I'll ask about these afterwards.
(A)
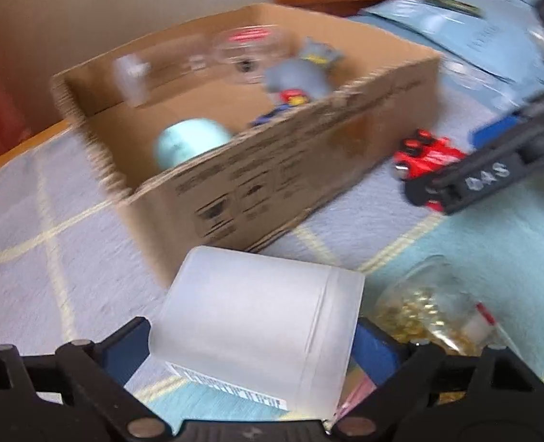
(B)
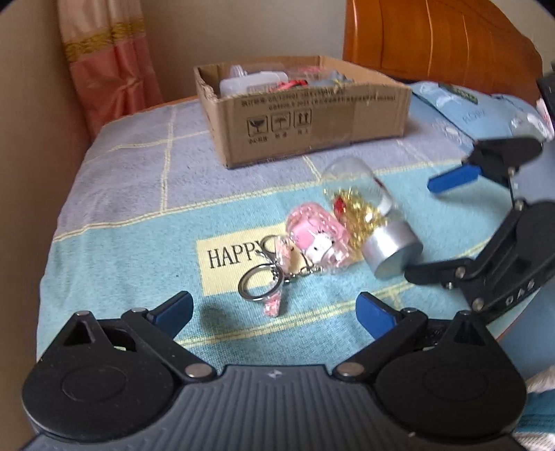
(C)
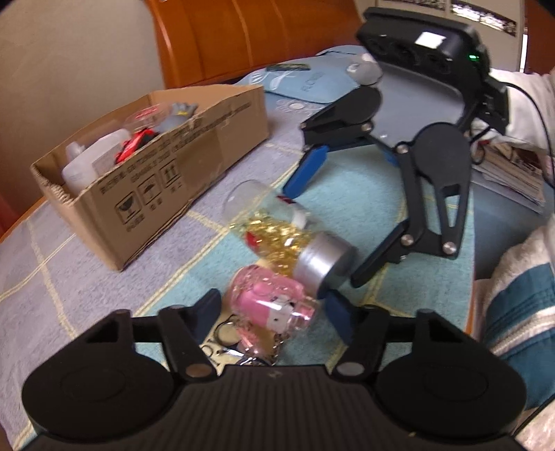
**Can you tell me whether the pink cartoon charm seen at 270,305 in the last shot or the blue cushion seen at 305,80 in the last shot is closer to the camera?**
the pink cartoon charm

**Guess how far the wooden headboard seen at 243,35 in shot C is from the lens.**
820mm

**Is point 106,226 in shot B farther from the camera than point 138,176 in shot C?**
yes

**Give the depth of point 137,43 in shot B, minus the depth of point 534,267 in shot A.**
320mm

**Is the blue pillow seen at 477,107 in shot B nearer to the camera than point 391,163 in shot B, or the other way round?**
point 391,163 in shot B

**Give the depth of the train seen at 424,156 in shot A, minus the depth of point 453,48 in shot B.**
-467mm

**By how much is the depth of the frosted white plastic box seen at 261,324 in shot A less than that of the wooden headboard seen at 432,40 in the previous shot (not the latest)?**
548mm

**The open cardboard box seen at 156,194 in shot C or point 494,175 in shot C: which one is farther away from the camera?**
point 494,175 in shot C

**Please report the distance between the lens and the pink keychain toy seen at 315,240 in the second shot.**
168mm

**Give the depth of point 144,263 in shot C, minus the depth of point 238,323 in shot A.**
65mm

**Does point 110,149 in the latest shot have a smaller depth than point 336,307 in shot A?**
no

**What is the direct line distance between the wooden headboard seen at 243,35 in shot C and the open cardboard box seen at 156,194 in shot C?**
994mm

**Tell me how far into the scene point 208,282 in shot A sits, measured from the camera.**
141mm

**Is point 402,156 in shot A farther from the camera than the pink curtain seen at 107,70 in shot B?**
no

